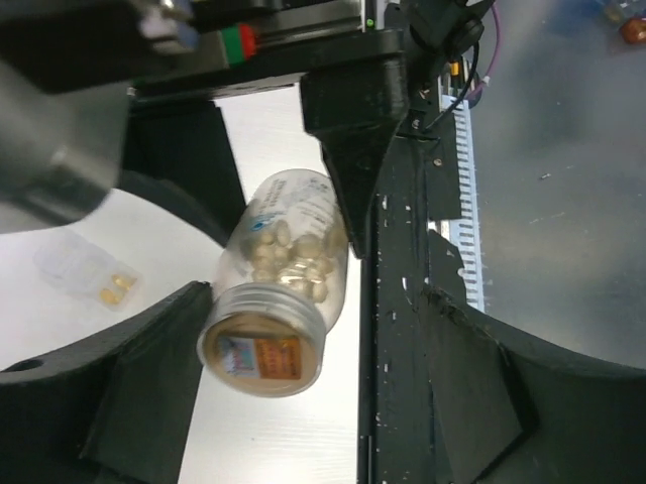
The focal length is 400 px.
1. Find the distance between the surface at column 608, row 235 and the camera.
[A] 514 millimeters
[B] 366 millimeters
[C] 186 millimeters
[D] 261 millimeters
A
2. how far away is the surface at column 133, row 299 from the camera in this shot
[A] 1158 millimeters
[B] 651 millimeters
[C] 206 millimeters
[D] 366 millimeters
D
3. From this vantage point, how far off is the surface at column 462, row 400?
[A] 105 millimeters
[B] 248 millimeters
[C] 162 millimeters
[D] 379 millimeters
A
